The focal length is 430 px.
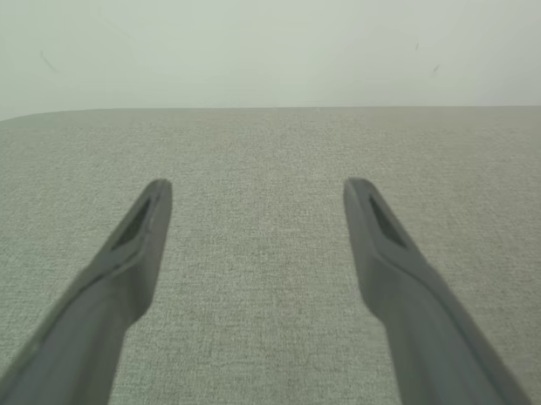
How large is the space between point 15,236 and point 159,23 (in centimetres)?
41.8

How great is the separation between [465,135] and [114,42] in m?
0.492

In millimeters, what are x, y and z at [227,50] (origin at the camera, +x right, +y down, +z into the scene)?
(-64, -230, 616)

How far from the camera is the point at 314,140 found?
0.399 metres

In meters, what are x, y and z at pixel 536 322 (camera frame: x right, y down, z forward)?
(0.143, 0.065, 0.232)

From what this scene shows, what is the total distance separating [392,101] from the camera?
2.206ft

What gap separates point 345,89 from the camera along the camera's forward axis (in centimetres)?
65.9

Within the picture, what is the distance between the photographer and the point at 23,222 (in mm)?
297

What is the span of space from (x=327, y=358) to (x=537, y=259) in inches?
6.01

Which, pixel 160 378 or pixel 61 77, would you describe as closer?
pixel 160 378

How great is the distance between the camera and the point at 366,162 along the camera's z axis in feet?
1.169

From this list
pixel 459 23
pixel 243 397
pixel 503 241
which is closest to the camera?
pixel 243 397

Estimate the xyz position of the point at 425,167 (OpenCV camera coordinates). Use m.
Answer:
(0.128, -0.030, 0.351)

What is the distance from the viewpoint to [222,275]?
0.834 ft

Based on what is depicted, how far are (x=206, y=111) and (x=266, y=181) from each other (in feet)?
0.597

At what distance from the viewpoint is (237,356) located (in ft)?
0.709

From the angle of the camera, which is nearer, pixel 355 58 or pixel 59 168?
pixel 59 168

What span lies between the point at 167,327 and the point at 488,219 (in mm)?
225

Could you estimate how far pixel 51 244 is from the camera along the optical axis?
278mm

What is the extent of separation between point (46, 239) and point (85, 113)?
0.251m

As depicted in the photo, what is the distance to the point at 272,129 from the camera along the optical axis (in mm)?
423

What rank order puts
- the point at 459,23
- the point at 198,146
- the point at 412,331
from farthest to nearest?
the point at 459,23
the point at 198,146
the point at 412,331

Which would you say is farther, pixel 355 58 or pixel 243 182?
pixel 355 58
